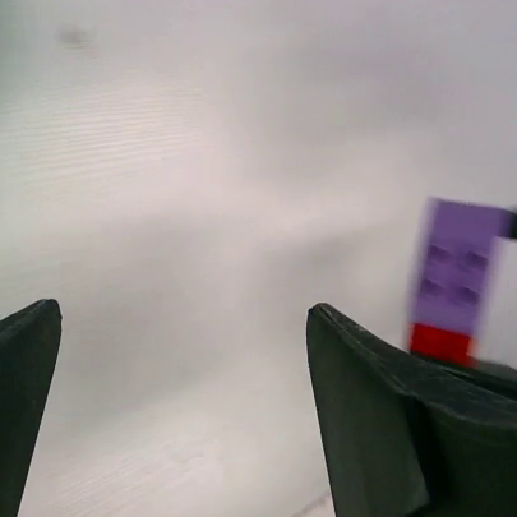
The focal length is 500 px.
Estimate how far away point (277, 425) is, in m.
0.44
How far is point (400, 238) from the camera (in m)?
0.49
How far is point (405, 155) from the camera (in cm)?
48.1
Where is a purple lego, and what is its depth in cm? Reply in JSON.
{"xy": [465, 229], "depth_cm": 22.9}
